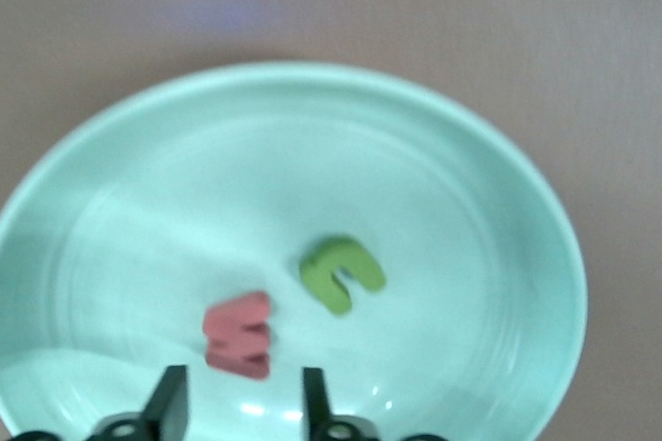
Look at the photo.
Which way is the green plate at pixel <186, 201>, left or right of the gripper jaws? Left
